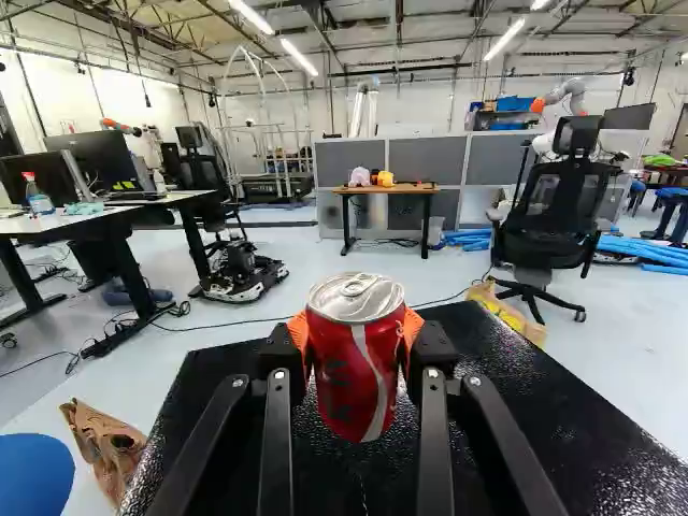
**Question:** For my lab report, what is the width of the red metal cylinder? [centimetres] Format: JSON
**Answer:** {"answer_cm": 4.7}

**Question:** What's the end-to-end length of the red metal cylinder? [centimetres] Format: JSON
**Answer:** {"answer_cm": 11.2}

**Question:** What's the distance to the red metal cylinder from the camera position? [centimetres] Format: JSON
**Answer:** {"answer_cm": 13.7}

